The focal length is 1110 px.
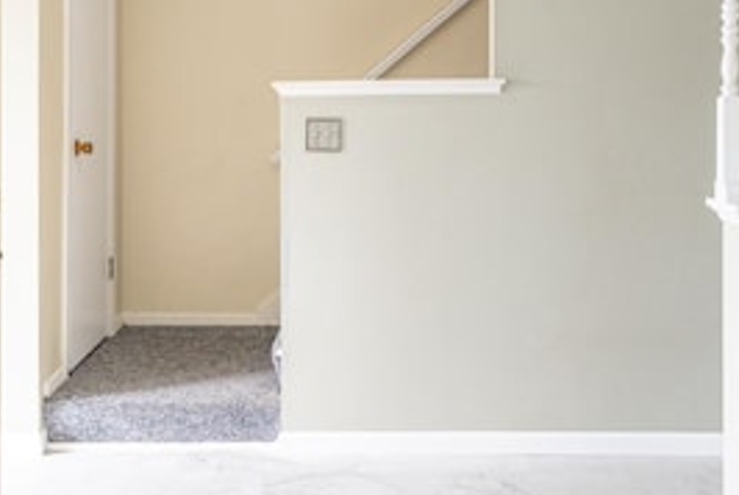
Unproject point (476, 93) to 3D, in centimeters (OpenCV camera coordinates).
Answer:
(37, -54, 382)

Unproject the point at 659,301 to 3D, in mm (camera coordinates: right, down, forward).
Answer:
(1014, 182, 3927)

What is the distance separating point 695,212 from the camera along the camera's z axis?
389 centimetres

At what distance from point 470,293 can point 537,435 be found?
21.4 inches

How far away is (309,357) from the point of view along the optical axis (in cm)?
394

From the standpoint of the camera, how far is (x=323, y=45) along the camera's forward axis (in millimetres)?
5305

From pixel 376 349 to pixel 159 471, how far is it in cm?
83

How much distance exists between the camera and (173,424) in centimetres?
409

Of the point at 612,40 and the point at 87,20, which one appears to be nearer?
the point at 612,40

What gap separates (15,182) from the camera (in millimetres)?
3934

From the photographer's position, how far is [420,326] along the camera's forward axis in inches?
155

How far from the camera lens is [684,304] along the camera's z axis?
3.93 m

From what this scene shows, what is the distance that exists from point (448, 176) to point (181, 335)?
192 centimetres

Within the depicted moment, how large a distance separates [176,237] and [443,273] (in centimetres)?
194

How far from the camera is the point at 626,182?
12.7ft

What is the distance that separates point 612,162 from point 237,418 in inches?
64.4

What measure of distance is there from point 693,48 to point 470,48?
1.23 meters

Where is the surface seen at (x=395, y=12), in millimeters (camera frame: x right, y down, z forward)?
(128, -1136, 5272)

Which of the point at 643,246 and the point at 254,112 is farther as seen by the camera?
the point at 254,112

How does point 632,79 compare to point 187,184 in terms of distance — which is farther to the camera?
point 187,184

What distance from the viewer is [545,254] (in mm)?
3900
